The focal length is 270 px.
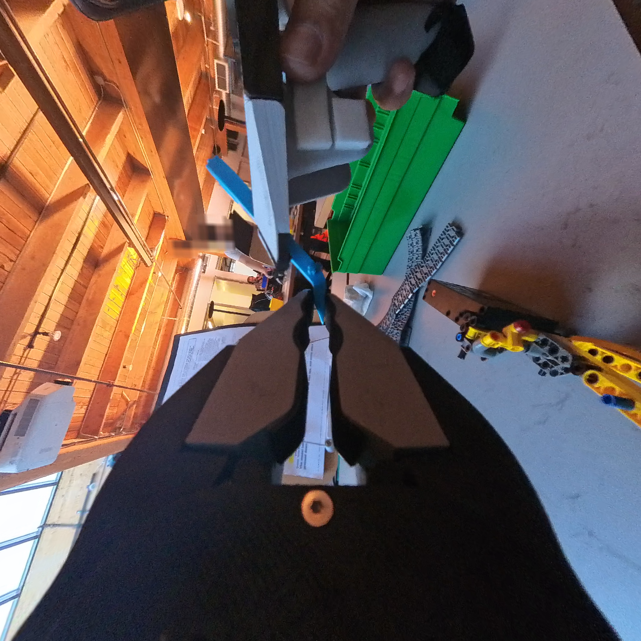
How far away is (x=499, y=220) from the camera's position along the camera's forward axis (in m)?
0.281

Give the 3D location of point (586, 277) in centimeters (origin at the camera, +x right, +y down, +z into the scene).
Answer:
(19.4, -3.1, 19.6)

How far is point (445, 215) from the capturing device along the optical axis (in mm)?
372

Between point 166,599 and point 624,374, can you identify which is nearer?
point 166,599

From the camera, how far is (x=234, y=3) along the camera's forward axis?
9.7 centimetres

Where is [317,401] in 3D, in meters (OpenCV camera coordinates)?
(-0.005, 0.153, 0.507)

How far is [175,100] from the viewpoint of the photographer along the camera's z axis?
395.3 centimetres

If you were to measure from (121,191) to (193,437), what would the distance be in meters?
6.107

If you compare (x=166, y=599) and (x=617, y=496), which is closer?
(x=166, y=599)

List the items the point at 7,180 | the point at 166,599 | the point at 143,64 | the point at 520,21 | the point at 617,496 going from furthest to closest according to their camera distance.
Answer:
the point at 143,64 > the point at 7,180 > the point at 520,21 > the point at 617,496 > the point at 166,599

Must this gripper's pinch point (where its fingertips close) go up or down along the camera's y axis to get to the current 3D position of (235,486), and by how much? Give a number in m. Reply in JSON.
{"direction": "down", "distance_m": 0.048}

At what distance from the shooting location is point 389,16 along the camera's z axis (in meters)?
0.131

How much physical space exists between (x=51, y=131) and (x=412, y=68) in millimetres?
4677

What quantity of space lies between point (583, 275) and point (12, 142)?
435.8 centimetres

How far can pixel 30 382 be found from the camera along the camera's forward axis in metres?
3.377

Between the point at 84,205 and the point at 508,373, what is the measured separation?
5141 millimetres

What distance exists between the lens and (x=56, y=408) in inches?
101.22

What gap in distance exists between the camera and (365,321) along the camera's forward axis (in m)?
0.108

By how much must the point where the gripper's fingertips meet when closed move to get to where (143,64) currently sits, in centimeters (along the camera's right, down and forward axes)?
(-227.4, -328.2, 330.8)

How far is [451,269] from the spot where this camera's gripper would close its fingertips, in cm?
25.8

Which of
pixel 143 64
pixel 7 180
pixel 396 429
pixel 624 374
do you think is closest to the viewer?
pixel 396 429

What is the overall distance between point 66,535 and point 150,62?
762.8 cm

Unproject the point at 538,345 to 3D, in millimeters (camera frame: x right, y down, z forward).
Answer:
(124, 14, 153)

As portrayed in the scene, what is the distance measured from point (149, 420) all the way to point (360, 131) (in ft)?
0.459

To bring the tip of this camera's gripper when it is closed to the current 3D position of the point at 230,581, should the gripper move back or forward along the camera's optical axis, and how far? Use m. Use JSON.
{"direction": "back", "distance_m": 0.111}

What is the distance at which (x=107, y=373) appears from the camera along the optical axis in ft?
16.040
